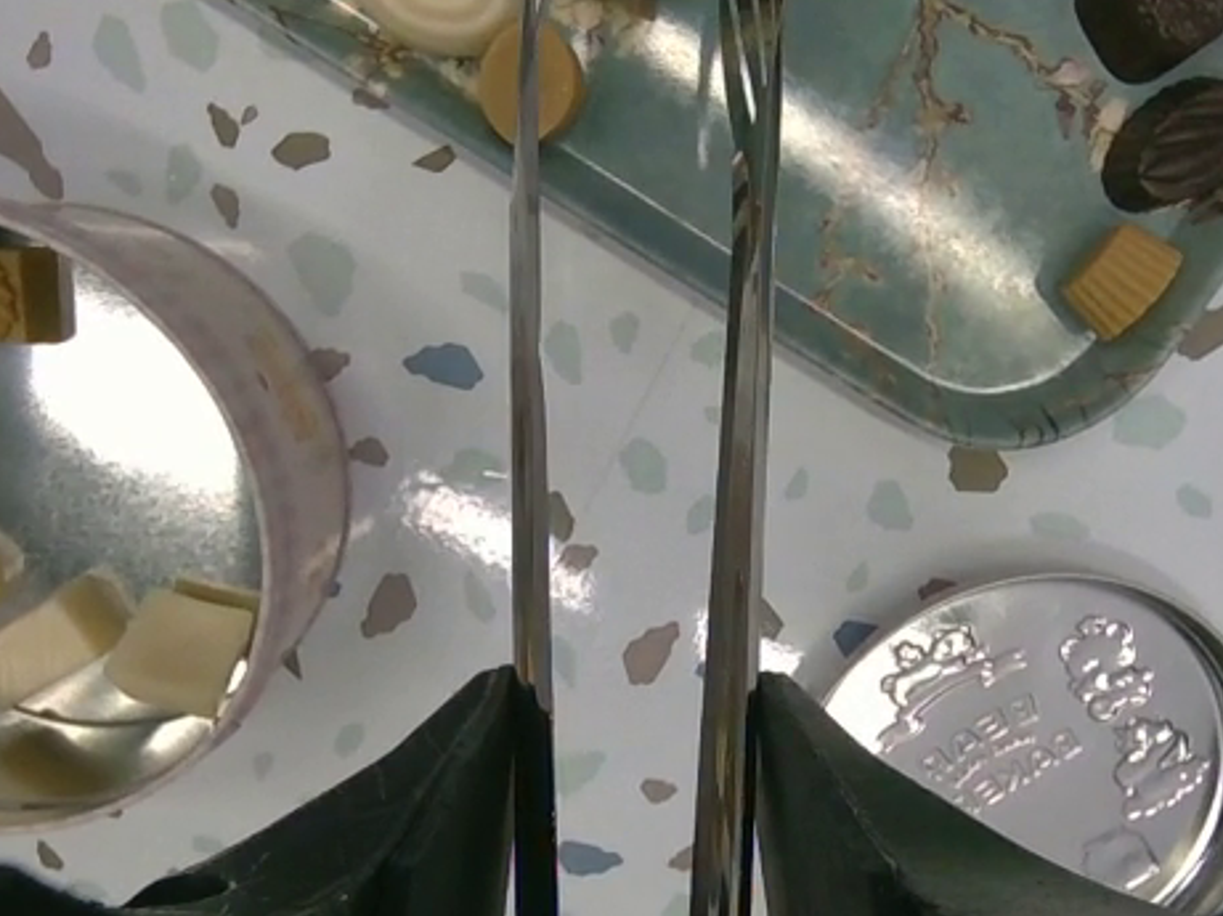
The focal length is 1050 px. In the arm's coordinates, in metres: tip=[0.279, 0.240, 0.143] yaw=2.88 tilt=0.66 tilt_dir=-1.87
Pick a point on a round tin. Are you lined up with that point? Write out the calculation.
Round tin: pixel (1075, 712)
Where the gripper would land if lowered straight down: (625, 529)
Gap right in the picture ≈ 0.128 m
Gap up in the picture ≈ -0.054 m
Picture right, in the arm's axes = (cos(yaw), sin(yaw)) = (cos(2.88), sin(2.88)) = (-0.966, 0.259)
Picture up, in the arm's axes = (-sin(yaw), cos(yaw)) = (-0.259, -0.966)
Move = gap right * picture right + gap up * picture up = 0.128 * (-0.966, 0.259) + (-0.054) * (-0.259, -0.966) = (-0.110, 0.085) m
Target = tip + move = (0.279, 0.240) + (-0.110, 0.085) = (0.169, 0.325) m
Length of the move = sqrt((-0.110)^2 + 0.085^2) = 0.139 m
Lined up (within 0.02 m)? 0.139 >= 0.02, so no
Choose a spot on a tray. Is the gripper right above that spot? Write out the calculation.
Tray: pixel (951, 102)
Where the gripper would land if lowered straight down: (625, 529)
Gap right in the picture ≈ 0.078 m
Gap up in the picture ≈ 0.105 m
Picture right, in the arm's axes = (cos(yaw), sin(yaw)) = (cos(2.88), sin(2.88)) = (-0.966, 0.259)
Picture up, in the arm's axes = (-sin(yaw), cos(yaw)) = (-0.259, -0.966)
Move = gap right * picture right + gap up * picture up = 0.078 * (-0.966, 0.259) + 0.105 * (-0.259, -0.966) = (-0.103, -0.081) m
Target = tip + move = (0.279, 0.240) + (-0.103, -0.081) = (0.176, 0.159) m
Length of the move = sqrt((-0.103)^2 + (-0.081)^2) = 0.131 m
Lined up (within 0.02 m)? 0.131 >= 0.02, so no
